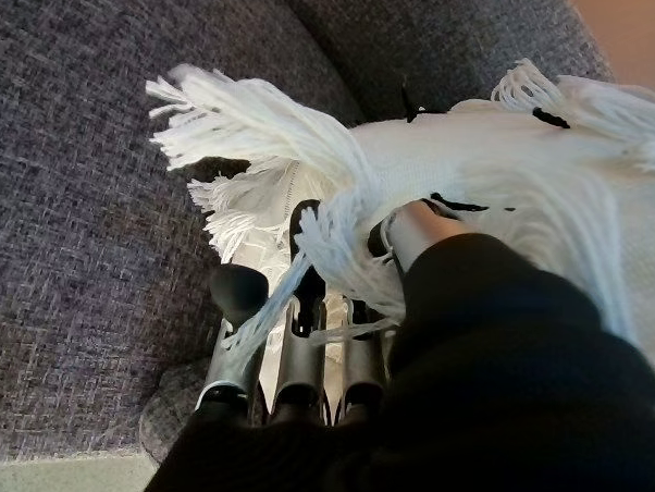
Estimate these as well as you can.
### Nearer to camera: point (431, 167), or point (359, 107)?
Options: point (359, 107) | point (431, 167)
point (431, 167)

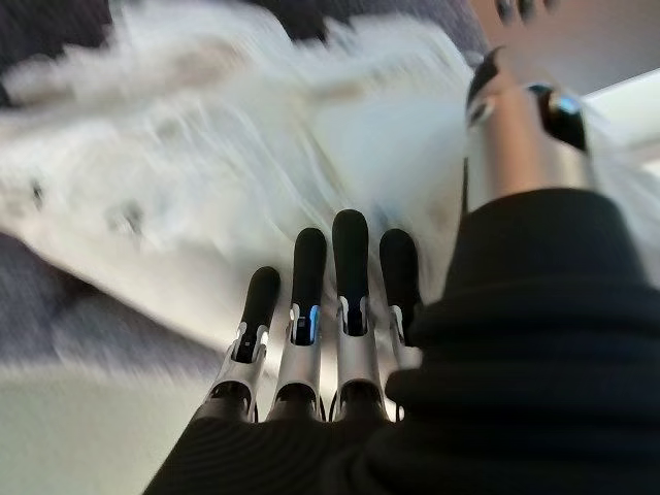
### Nearer to camera: point (304, 333), or point (543, 403)?
Options: point (543, 403) | point (304, 333)
point (543, 403)

